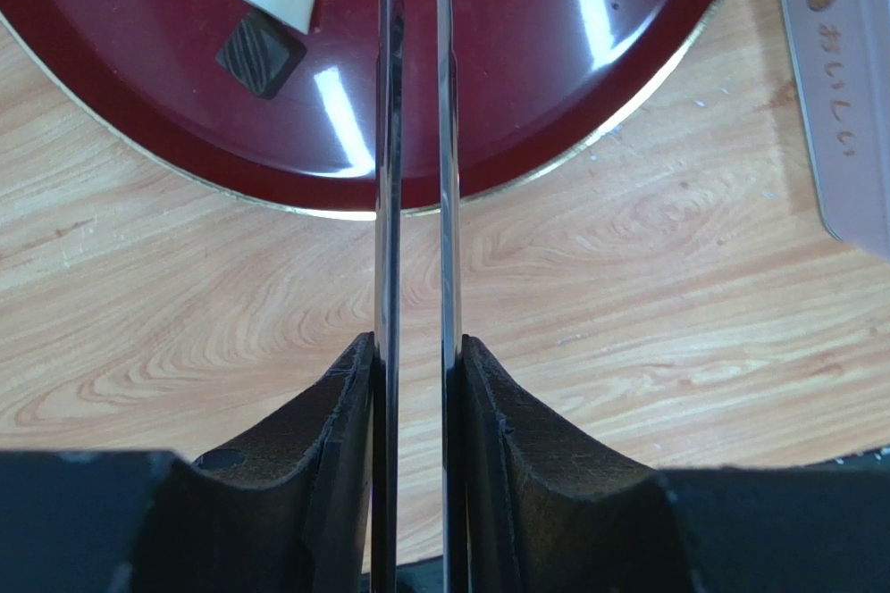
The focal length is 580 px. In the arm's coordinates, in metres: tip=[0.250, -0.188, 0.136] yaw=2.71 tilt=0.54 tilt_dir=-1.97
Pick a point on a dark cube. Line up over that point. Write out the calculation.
Dark cube: at (260, 55)
Going straight down, the gripper lands at: (426, 226)
Offset right in the picture ≈ -0.065 m
Offset up in the picture ≈ 0.074 m
Picture right, in the arm's axes = (cos(yaw), sin(yaw)) = (cos(2.71), sin(2.71)) = (-0.908, 0.418)
Picture up, in the arm's axes = (-sin(yaw), cos(yaw)) = (-0.418, -0.908)
Move = offset right × picture right + offset up × picture up = -0.065 × (-0.908, 0.418) + 0.074 × (-0.418, -0.908) = (0.028, -0.094) m
Goal = tip + move = (0.250, -0.188) + (0.028, -0.094) = (0.278, -0.282) m
Distance to move = √(0.028² + (-0.094)²) = 0.098 m
Lined up already (within 0.02 m)? 0.098 ≥ 0.02, so no
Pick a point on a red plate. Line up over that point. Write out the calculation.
Red plate: at (575, 18)
Going straight down, the gripper lands at: (426, 226)
Offset right in the picture ≈ 0.059 m
Offset up in the picture ≈ 0.089 m
Picture right, in the arm's axes = (cos(yaw), sin(yaw)) = (cos(2.71), sin(2.71)) = (-0.908, 0.418)
Picture up, in the arm's axes = (-sin(yaw), cos(yaw)) = (-0.418, -0.908)
Move = offset right × picture right + offset up × picture up = 0.059 × (-0.908, 0.418) + 0.089 × (-0.418, -0.908) = (-0.091, -0.056) m
Goal = tip + move = (0.250, -0.188) + (-0.091, -0.056) = (0.159, -0.244) m
Distance to move = √((-0.091)² + (-0.056)²) = 0.107 m
Lined up already (within 0.02 m)? 0.107 ≥ 0.02, so no
